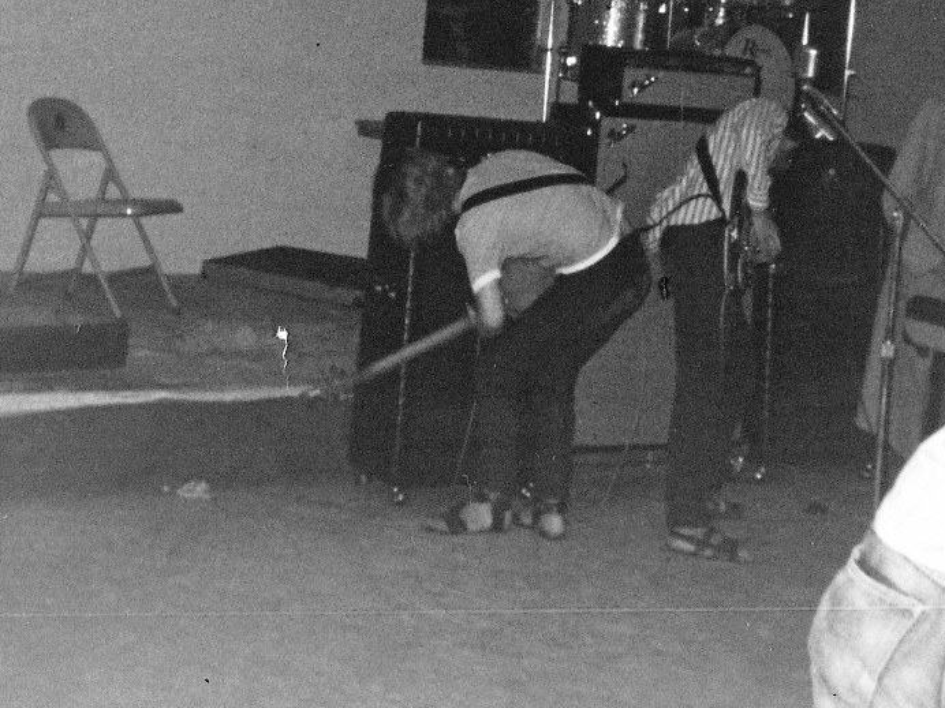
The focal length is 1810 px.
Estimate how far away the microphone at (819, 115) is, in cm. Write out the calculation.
Edges: (809, 83), (813, 139)
Physical size parallel to the image plane ≈ 16.9 cm
Apparent size = √((813 - 809)² + (139 - 83)²) = 56 px
Distance = focal length · physical size / apparent size = 1810 · 16.9 / 56 = 546.2 cm
